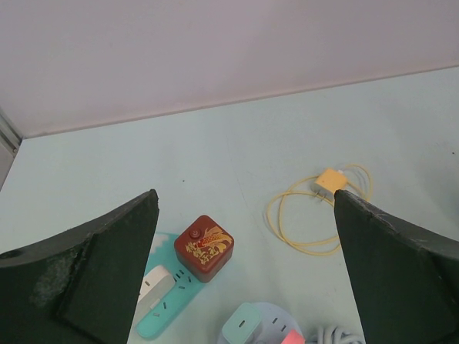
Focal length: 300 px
Q: Which edge of the white plug at (154,282), left or right as the camera sees it, should a person grab to hold it at the end nearest the gripper?
A: right
Q: Between the white plug at (154,282) and the image centre, which has the smaller pixel x-coordinate, the centre or the object?
A: the object
Q: Of the gripper's left or right sides in the wrist camera view, which one has the red cube at (203,247)?
A: left
Q: From the wrist camera's view, which side of the red cube at (203,247) faces away from the gripper: left or right?
A: left
Q: Taking the top-left corner as the origin, which would have the minimum y pixel coordinate, the teal strip at (165,305) or the red cube at (203,247)?
A: the red cube
